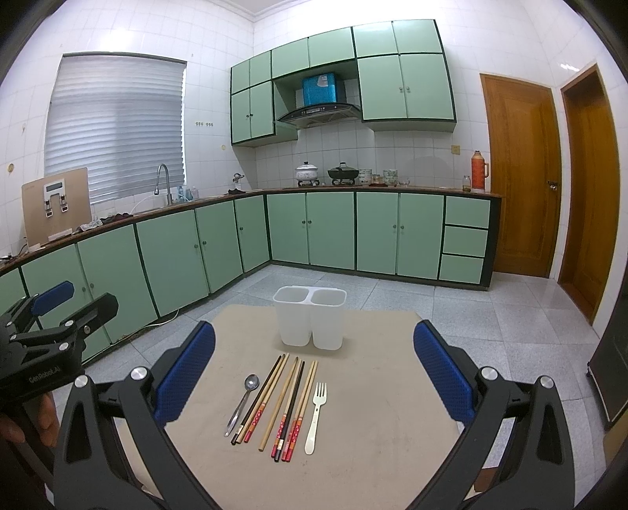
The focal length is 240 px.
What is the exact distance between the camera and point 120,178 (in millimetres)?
1417

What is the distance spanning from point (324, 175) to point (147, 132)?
6.224ft

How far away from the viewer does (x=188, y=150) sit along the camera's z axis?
6.548 ft

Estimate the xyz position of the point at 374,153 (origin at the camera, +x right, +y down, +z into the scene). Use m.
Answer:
(0.595, -1.040, 2.230)

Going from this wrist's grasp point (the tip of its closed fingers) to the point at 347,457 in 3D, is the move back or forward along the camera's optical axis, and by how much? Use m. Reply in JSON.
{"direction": "forward", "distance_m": 0.130}

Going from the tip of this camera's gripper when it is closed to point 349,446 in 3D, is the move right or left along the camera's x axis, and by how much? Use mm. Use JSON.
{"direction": "right", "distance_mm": 51}

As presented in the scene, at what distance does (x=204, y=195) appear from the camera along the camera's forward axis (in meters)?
2.26

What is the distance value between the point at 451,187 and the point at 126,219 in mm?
2652

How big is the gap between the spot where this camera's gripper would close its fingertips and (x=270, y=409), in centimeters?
33.3

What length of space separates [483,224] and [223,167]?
8.519ft

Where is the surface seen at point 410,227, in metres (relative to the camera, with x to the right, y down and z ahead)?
(0.747, -0.229, 1.785)

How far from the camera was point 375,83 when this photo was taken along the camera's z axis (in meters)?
1.59

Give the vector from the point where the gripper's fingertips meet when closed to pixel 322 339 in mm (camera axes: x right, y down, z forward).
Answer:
(15, 145, 376)

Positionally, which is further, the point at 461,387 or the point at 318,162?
the point at 318,162

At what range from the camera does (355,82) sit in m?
2.03

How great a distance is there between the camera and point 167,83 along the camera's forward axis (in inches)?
60.96

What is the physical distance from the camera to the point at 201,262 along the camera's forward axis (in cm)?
170.0

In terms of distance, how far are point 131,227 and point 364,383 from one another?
5.034ft

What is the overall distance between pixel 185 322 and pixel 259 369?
132.7 centimetres

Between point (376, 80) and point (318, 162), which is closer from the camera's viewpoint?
point (376, 80)

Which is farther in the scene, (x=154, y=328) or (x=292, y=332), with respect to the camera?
(x=154, y=328)

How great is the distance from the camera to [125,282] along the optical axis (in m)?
1.18

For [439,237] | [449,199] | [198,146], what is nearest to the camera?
[449,199]

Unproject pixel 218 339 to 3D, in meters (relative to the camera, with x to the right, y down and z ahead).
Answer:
(-0.247, 0.210, 0.554)

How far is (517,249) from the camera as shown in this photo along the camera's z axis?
179.3 cm

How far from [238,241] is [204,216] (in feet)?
1.51

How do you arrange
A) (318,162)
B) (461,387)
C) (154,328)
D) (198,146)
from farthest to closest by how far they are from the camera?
(318,162)
(198,146)
(154,328)
(461,387)
